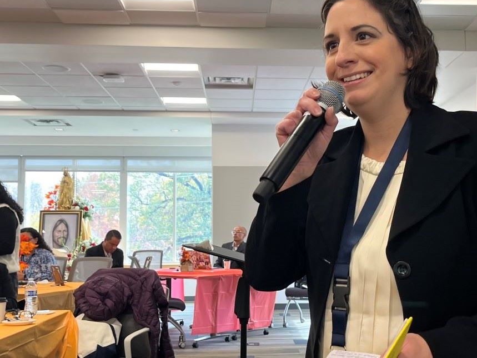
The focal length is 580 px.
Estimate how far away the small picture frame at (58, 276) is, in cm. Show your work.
Edges: (54, 265), (60, 285)
Physical size ≈ 22.0 cm
Size in pixels = sqrt((60 - 54)^2 + (285 - 265)^2) = 21 px
Distance from the camera = focal length * physical size / size in pixels = 580 * 22.0 / 21 = 607.6 cm
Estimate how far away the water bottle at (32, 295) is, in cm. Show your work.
Edges: (31, 278), (31, 315)
Physical size ≈ 22.0 cm
Size in pixels = 315 - 278 = 37 px
Distance from the camera = focal length * physical size / size in pixels = 580 * 22.0 / 37 = 344.9 cm
